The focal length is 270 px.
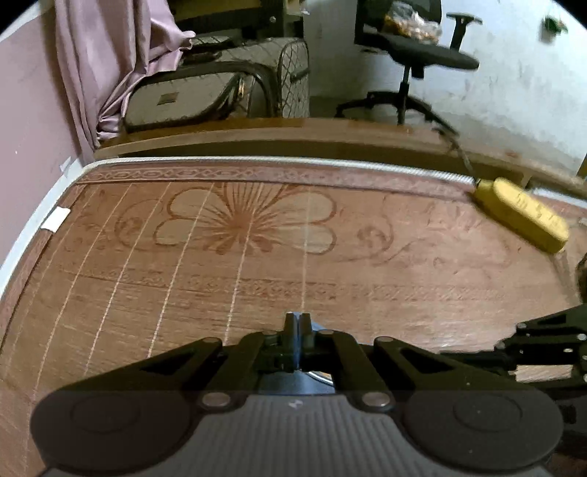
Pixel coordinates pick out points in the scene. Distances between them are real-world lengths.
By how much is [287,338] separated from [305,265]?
124mm

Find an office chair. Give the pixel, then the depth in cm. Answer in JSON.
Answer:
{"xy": [414, 54], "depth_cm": 79.7}

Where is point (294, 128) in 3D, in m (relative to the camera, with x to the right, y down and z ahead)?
(-0.005, -0.163, 0.332)

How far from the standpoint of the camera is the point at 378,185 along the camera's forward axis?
0.303 meters

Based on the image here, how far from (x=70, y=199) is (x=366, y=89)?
1439 mm

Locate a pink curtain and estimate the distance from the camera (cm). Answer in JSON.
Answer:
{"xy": [103, 66], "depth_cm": 28.6}

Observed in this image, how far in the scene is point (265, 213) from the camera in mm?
270

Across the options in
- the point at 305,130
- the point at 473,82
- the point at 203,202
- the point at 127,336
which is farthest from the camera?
the point at 473,82

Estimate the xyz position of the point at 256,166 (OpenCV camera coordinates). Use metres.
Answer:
(-0.052, -0.107, 0.325)

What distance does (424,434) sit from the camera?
0.131 ft

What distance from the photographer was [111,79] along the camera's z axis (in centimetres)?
32.0

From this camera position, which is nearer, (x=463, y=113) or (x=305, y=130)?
(x=305, y=130)

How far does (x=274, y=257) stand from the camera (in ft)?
0.769

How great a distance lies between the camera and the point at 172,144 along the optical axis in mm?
333

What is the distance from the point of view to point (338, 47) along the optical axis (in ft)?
3.522

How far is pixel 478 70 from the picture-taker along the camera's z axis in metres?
1.061

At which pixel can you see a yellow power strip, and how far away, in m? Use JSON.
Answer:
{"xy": [520, 216], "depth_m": 0.251}

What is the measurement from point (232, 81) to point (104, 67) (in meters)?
0.248

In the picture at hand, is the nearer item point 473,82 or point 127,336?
point 127,336

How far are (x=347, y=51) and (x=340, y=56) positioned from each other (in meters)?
0.050
